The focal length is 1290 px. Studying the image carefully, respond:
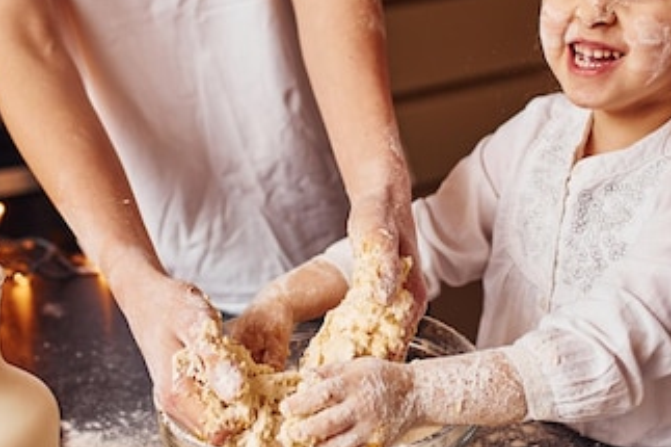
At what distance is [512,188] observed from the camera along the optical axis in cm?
133

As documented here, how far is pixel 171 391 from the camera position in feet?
3.30

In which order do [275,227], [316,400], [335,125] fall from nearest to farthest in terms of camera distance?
[316,400]
[335,125]
[275,227]

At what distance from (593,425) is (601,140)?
0.92 feet

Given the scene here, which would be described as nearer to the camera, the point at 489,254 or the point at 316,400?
the point at 316,400

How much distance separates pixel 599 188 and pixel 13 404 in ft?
1.92

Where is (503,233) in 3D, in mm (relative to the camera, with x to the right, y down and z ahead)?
(173, 11, 1328)

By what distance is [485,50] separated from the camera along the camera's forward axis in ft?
8.60

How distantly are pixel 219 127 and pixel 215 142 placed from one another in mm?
19

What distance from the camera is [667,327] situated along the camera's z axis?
1085mm

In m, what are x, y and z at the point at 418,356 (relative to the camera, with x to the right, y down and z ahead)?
(0.07, 0.12, 1.16)

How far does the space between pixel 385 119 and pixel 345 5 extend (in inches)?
6.1

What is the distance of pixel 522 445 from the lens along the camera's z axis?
3.58 ft

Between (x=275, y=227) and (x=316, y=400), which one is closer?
(x=316, y=400)

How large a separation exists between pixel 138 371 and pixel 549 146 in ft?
1.53

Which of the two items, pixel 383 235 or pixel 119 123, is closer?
pixel 383 235

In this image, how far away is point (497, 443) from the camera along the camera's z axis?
110 centimetres

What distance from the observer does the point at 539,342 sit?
1036 mm

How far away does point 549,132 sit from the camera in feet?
4.31

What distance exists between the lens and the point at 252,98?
153 centimetres

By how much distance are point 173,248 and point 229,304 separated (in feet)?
0.32

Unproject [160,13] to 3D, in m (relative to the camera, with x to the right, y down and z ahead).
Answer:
(-0.20, -0.24, 1.49)

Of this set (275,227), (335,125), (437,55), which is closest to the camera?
(335,125)
